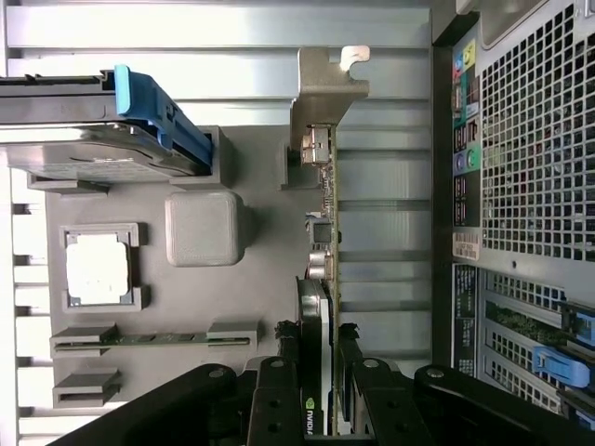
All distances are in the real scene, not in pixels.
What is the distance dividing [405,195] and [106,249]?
22.6 centimetres

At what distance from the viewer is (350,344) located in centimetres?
13.7

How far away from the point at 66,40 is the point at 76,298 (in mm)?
199

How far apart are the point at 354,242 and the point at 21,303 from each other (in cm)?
26.5

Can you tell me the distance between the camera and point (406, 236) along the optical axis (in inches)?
11.24

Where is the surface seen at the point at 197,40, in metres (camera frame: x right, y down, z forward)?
(-0.076, -0.145, 0.280)

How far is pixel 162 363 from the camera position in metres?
0.279

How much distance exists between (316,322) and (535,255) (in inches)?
4.72

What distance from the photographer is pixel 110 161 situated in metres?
0.174

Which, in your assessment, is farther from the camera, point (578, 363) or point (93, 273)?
point (93, 273)

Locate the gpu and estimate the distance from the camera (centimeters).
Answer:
(323,223), 15.6 centimeters

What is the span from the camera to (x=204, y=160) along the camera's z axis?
0.224 metres

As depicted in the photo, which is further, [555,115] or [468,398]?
[555,115]

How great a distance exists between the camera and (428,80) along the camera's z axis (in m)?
0.282

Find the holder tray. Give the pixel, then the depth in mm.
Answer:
(260, 279), 280 mm

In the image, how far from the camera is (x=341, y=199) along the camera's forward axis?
28.5 cm

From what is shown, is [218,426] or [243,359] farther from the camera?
[243,359]

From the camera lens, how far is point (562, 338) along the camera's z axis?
16.3 cm

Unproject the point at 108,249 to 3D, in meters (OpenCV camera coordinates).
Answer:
(-0.135, 0.016, 0.261)
